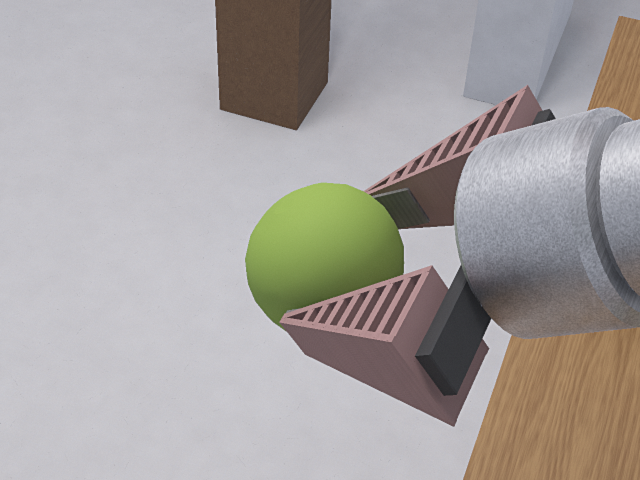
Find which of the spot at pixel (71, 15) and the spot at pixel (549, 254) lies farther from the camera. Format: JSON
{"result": "spot at pixel (71, 15)"}
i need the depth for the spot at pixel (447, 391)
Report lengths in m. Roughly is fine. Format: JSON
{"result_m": 0.33}
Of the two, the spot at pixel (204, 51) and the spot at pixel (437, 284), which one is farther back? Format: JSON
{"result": "spot at pixel (204, 51)"}
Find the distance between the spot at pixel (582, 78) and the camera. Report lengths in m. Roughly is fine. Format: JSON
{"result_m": 2.27}
